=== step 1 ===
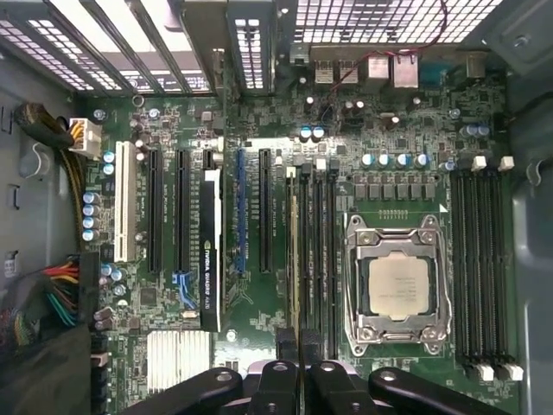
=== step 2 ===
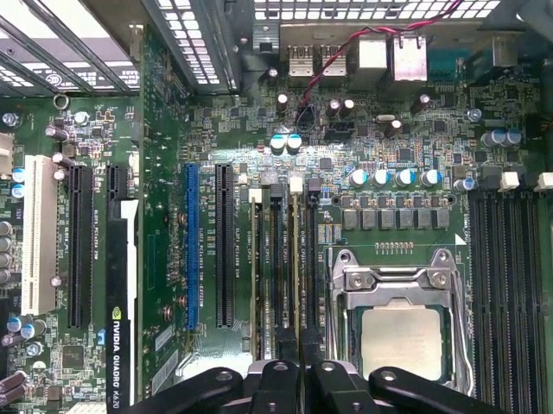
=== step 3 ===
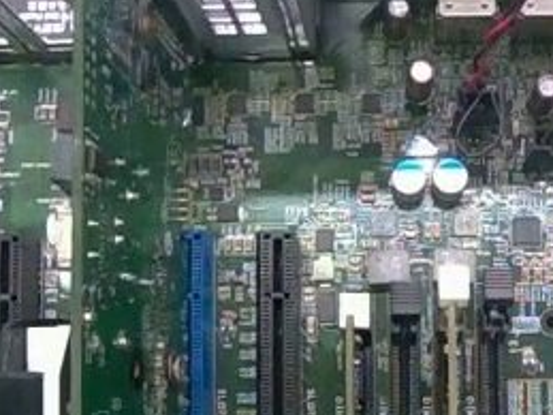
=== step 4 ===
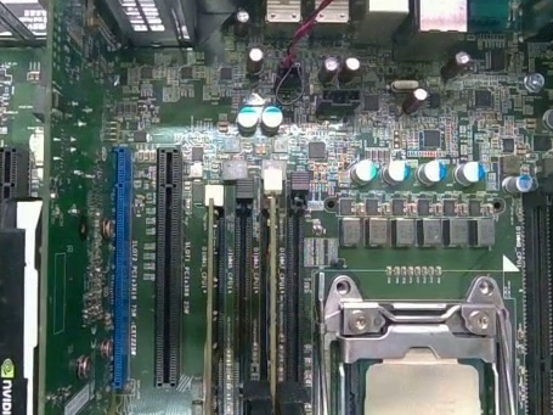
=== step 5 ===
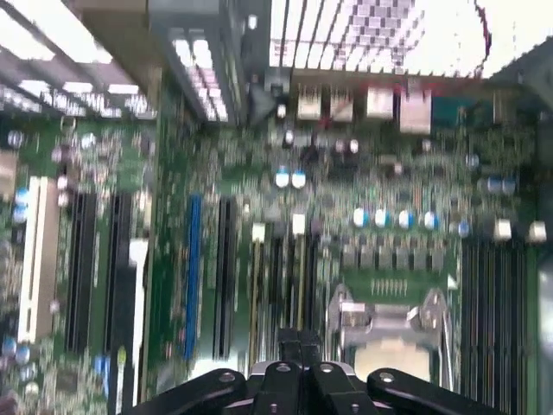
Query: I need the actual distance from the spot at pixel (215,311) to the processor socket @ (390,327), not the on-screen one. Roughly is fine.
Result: 4in
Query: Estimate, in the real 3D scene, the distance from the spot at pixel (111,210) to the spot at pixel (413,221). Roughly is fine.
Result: 7in
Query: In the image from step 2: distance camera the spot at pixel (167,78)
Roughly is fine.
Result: 6in
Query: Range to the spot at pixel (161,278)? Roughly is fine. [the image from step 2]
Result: 6in
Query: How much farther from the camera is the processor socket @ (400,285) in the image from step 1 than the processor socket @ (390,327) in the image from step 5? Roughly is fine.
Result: 2in
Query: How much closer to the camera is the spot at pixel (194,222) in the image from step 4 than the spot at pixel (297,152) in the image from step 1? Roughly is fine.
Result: 3in
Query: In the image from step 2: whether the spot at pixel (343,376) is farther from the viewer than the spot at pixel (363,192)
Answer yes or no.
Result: no
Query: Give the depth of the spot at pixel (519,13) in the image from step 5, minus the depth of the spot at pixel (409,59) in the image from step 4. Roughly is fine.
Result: -3in
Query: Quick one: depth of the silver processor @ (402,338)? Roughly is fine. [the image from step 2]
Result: 7in
